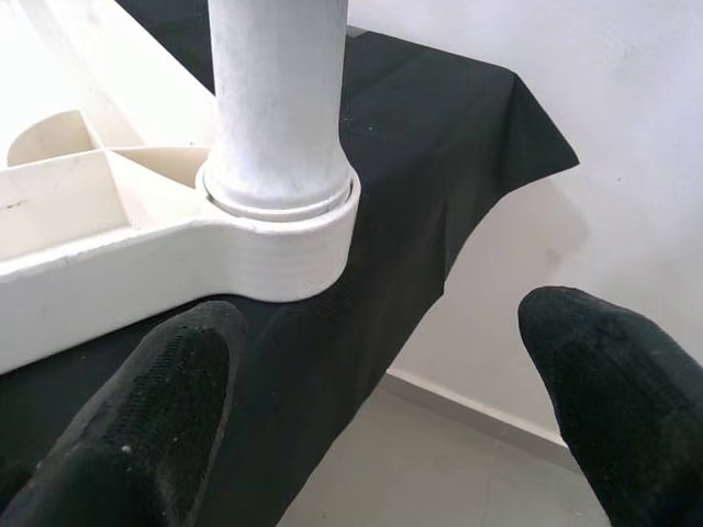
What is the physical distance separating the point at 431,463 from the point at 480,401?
0.558 feet

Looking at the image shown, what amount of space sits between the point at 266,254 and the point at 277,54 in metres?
0.079

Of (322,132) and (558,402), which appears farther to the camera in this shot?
(322,132)

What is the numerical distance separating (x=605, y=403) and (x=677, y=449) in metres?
0.011

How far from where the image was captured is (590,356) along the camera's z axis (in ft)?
0.244

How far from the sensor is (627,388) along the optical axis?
6.6 centimetres

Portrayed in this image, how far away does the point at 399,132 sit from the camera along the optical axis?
0.349 meters

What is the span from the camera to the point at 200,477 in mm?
72

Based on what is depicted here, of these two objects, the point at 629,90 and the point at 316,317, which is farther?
the point at 629,90

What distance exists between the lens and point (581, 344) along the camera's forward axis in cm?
7.7

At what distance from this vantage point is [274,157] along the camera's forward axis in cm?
17.9

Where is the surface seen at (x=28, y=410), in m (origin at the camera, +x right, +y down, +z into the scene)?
(-0.115, 0.052, 0.157)

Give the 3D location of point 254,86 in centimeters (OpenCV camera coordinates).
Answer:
(-3.7, -6.4, 16.2)

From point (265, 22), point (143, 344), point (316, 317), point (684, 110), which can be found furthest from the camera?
point (684, 110)

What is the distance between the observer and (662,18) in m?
0.461

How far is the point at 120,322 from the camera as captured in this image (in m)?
0.177

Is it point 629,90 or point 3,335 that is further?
point 629,90

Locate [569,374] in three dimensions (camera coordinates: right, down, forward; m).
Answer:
(0.038, 0.020, 0.078)

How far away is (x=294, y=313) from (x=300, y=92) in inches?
3.98

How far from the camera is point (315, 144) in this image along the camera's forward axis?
0.600 feet

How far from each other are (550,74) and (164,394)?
22.76 inches

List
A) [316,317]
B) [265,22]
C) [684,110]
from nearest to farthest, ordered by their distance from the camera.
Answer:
[265,22] < [316,317] < [684,110]

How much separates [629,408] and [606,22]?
55.1 cm
